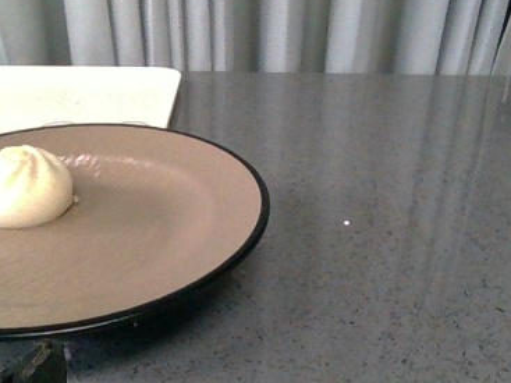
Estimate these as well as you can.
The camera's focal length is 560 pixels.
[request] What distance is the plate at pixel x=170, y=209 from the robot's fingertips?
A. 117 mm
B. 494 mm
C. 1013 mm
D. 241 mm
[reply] D. 241 mm
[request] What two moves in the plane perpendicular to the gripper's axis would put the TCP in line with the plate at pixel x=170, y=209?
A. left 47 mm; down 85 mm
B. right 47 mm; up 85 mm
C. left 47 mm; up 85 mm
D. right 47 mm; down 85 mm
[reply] A. left 47 mm; down 85 mm
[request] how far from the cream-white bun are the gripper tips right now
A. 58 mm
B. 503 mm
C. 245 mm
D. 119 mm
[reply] C. 245 mm
